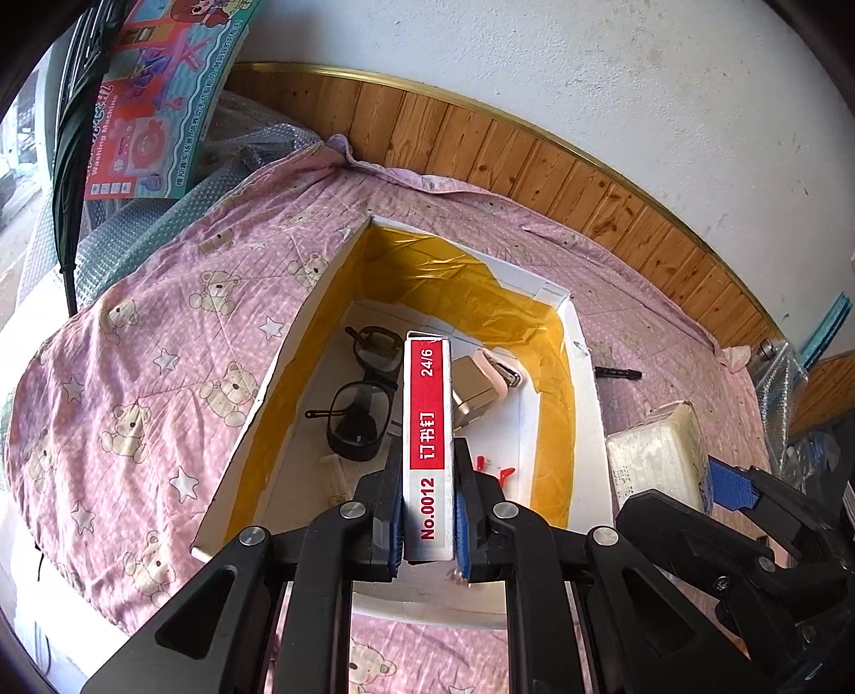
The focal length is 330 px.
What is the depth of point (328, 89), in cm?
48.6
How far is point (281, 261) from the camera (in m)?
0.363
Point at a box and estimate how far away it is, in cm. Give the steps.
Position in the image: (428, 458)
Opposite edges: (403, 447), (451, 446)
Span in the image = √((451 − 403)² + (447 − 446)²) = 48 px
Real span ≈ 1.4 cm
Distance = focal length × real span / span in the image = 330 × 1.4 / 48 = 9.6 cm
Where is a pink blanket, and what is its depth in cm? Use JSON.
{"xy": [247, 261], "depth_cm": 34.1}
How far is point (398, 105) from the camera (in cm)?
50.6
